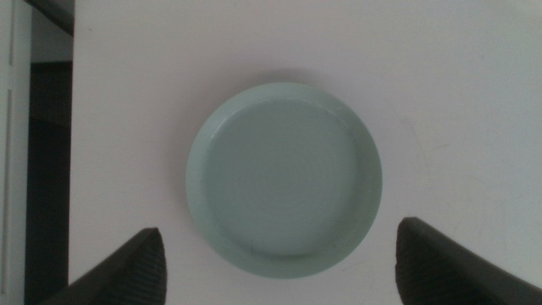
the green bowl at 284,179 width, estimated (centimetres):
18.8
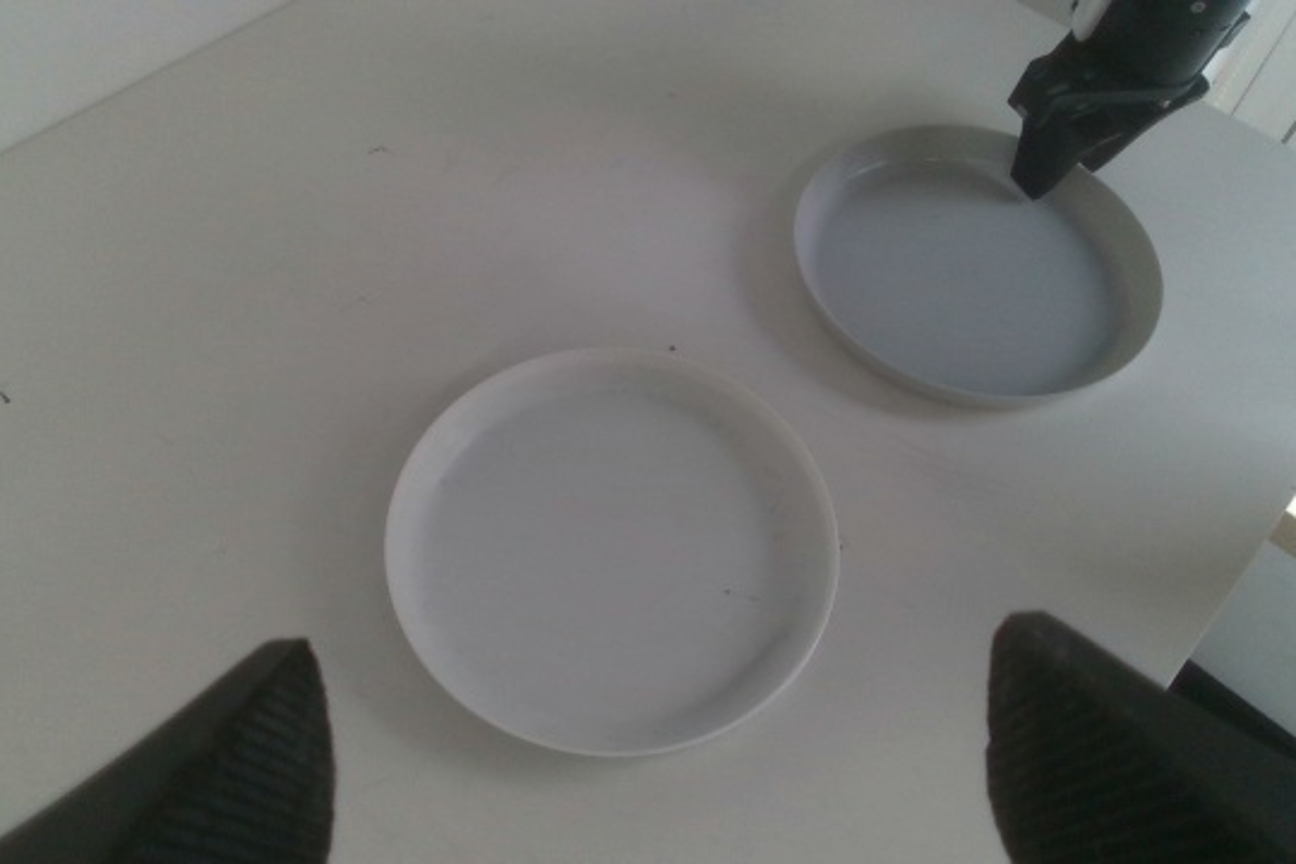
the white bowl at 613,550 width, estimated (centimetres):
19.1
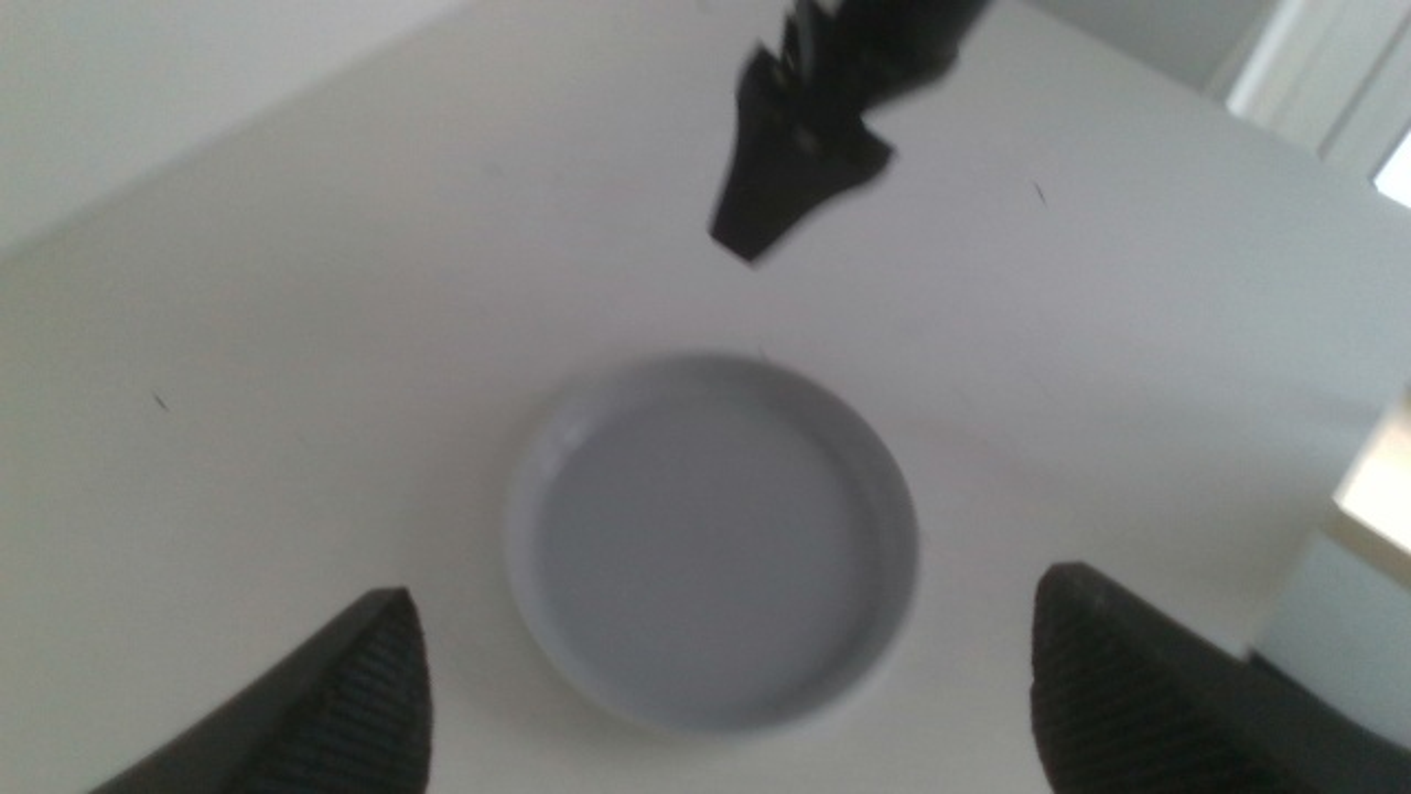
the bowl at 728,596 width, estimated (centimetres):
18.6
